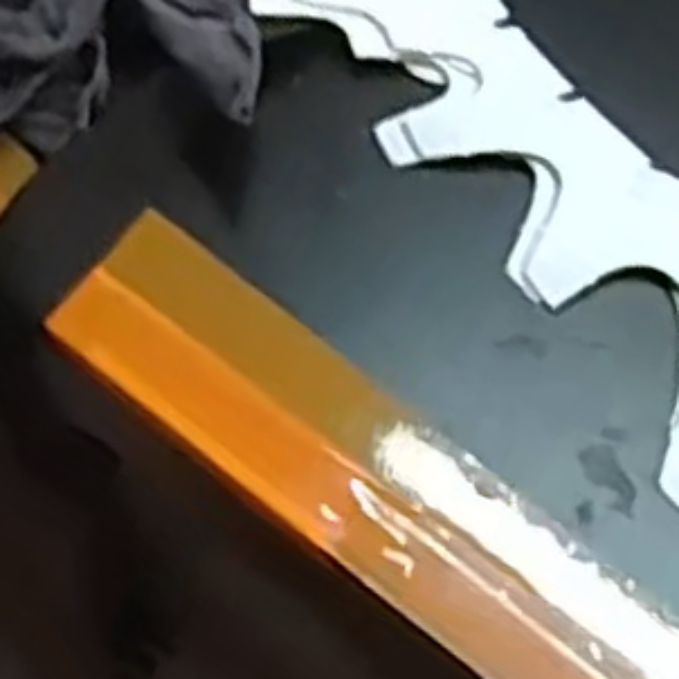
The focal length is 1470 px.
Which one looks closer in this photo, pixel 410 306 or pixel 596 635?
pixel 596 635

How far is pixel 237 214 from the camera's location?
0.432 m

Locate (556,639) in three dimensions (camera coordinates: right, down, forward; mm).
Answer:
(56, 78, 376)

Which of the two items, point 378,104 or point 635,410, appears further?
point 378,104

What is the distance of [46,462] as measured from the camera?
3.609 feet

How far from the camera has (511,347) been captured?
413 mm

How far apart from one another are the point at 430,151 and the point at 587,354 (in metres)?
0.078

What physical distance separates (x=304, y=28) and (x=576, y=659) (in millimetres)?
203

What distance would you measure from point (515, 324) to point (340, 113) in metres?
0.085

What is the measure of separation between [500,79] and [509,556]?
14.8cm

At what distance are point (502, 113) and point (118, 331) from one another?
13.0 centimetres

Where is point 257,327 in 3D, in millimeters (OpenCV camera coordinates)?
(-23, -3, 420)

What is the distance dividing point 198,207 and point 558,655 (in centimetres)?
16.4

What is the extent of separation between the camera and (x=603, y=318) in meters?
0.413

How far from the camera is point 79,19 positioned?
433 mm

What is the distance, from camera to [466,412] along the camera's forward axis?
405 mm

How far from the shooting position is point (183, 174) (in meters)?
0.433

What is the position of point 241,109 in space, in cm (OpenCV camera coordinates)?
(-2.6, -6.2, 40.9)

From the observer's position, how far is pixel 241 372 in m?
0.413

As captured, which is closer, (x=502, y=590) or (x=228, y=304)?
(x=502, y=590)

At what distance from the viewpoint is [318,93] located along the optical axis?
44.6 cm
